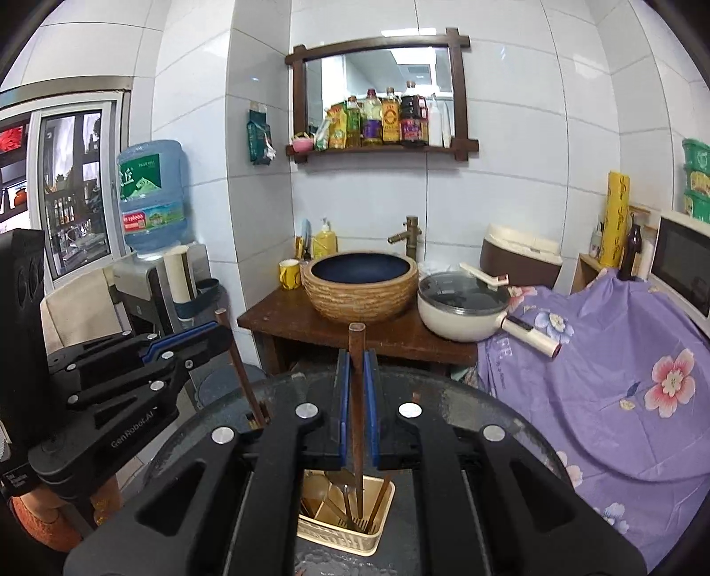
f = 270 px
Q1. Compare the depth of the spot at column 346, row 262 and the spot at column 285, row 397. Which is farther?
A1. The spot at column 346, row 262

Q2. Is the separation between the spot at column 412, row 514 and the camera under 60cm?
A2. Yes

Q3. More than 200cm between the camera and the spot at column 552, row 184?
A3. No

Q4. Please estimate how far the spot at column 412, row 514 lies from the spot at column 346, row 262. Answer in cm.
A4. 89.9cm

